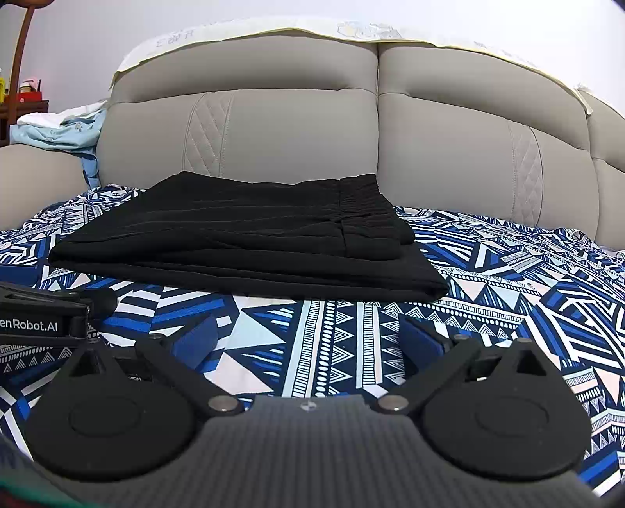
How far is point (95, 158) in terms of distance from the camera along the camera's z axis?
0.561 meters

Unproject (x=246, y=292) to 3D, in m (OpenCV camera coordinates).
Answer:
(-0.041, 0.029, 0.184)

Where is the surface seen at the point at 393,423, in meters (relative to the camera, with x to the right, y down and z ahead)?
(0.017, 0.035, 0.049)

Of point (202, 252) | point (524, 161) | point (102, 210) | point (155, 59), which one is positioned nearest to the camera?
point (202, 252)

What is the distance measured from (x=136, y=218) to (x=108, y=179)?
50.4 cm

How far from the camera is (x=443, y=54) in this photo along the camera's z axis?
501 mm

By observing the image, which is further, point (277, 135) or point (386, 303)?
point (277, 135)

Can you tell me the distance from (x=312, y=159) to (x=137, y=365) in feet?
1.644

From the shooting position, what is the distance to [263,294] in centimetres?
18.3

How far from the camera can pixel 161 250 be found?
19.3 centimetres

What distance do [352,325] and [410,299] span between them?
4.6 centimetres

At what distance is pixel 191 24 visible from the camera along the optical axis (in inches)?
27.70

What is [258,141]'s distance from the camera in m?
0.525

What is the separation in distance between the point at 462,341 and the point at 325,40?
0.660 meters

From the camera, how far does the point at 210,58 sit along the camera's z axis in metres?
0.534

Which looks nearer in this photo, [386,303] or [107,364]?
[107,364]

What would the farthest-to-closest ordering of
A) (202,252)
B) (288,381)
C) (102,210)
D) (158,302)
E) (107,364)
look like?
(102,210)
(202,252)
(158,302)
(288,381)
(107,364)

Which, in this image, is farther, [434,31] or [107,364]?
[434,31]

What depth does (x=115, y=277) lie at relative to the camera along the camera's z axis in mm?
190

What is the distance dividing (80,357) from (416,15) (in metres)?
0.847

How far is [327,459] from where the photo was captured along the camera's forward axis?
41mm

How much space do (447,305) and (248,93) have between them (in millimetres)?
556

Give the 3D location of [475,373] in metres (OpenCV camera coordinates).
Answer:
(0.054, 0.041, 0.077)
